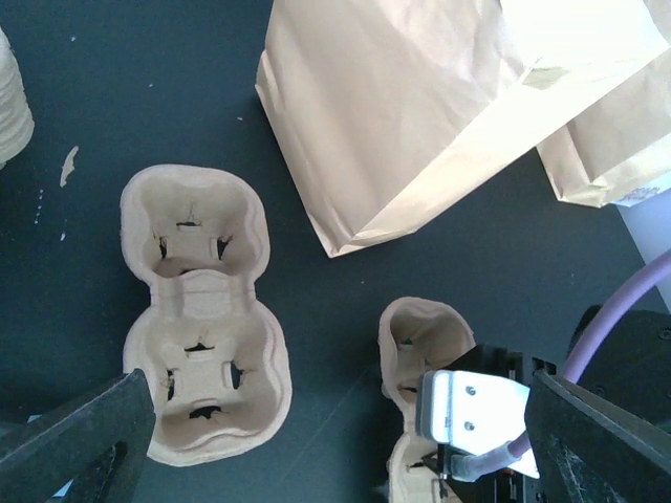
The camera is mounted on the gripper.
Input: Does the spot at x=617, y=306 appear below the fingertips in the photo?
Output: No.
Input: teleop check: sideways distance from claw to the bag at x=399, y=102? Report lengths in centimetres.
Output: Right 4 cm.
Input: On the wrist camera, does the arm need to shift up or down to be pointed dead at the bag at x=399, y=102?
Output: Up.
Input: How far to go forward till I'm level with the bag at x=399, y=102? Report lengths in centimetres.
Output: 20 cm.
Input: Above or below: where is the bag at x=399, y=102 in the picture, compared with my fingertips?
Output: Above.
